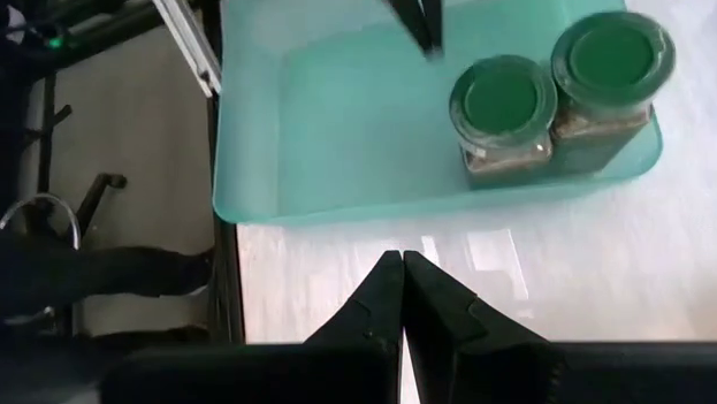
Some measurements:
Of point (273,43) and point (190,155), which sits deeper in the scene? Point (190,155)
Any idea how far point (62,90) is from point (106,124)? 0.39 m
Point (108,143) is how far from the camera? 1.56 m
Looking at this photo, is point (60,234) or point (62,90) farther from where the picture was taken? Point (62,90)
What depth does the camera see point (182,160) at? 1.41 m
